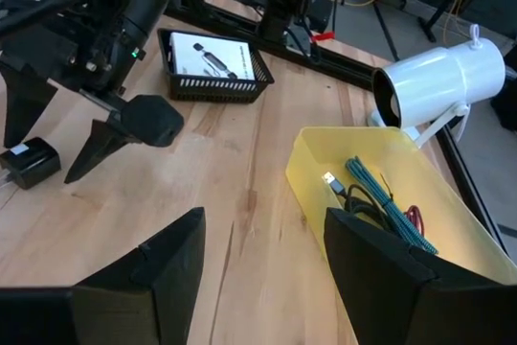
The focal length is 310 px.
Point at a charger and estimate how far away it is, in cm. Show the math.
Location: (29, 162)
Edges: (15, 147), (35, 184)
Size in pixels = √((35 − 15)² + (184 − 147)²) = 42 px
Physical size ≈ 3.8 cm
Depth = focal length × physical size / size in pixels = 310 × 3.8 / 42 = 28.0 cm
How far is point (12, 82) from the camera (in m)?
0.271
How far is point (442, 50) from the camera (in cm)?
45.5
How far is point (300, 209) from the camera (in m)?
0.384
